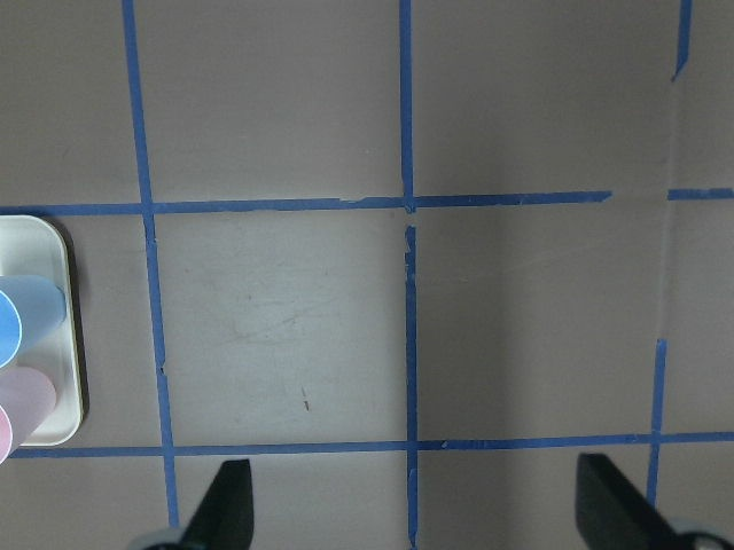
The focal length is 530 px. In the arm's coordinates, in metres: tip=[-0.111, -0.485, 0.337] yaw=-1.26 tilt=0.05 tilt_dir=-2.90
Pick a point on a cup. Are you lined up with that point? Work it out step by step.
Cup: at (31, 303)
Spot straight below the gripper: (384, 279)
Error right in the image ≈ -0.307 m
Error up in the image ≈ -0.010 m
Image right, in the arm's axes = (cos(yaw), sin(yaw)) = (cos(-1.26), sin(-1.26)) = (0.306, -0.952)
Image up, in the arm's axes = (-sin(yaw), cos(yaw)) = (0.952, 0.306)
Move = error right × image right + error up × image up = -0.307 × (0.306, -0.952) + (-0.010) × (0.952, 0.306) = (-0.103, 0.289) m
Target = tip + move = (-0.111, -0.485) + (-0.103, 0.289) = (-0.214, -0.196) m
Length of the move = √((-0.103)² + 0.289²) = 0.307 m
Lined up (within 0.02 m)? 0.307 ≥ 0.02, so no
